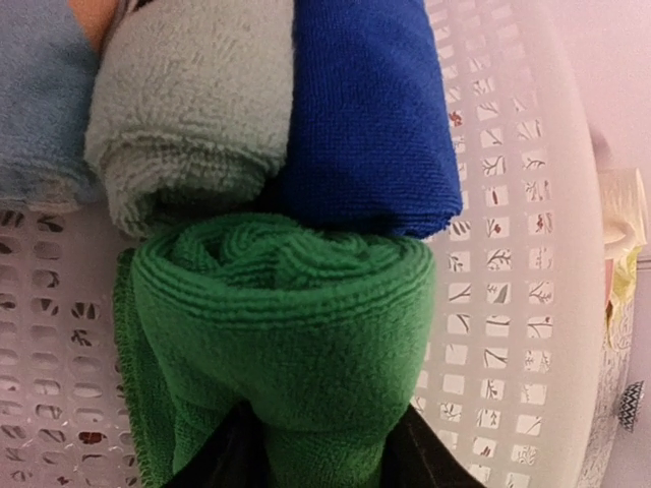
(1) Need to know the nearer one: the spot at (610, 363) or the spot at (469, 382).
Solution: spot at (469, 382)
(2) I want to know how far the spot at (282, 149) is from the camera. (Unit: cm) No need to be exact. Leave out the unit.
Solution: 8
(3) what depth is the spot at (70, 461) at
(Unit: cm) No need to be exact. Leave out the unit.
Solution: 9
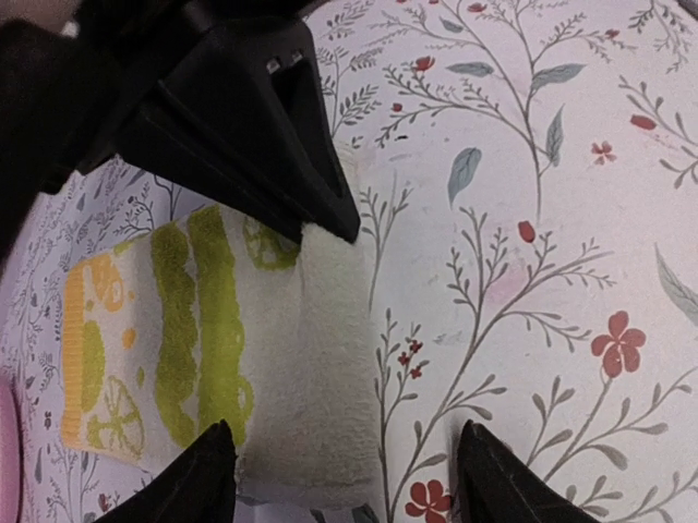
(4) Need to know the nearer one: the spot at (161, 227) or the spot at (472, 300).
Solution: spot at (472, 300)
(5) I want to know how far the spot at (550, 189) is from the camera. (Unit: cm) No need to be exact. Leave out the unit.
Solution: 12
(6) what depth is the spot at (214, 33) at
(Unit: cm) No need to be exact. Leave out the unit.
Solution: 7
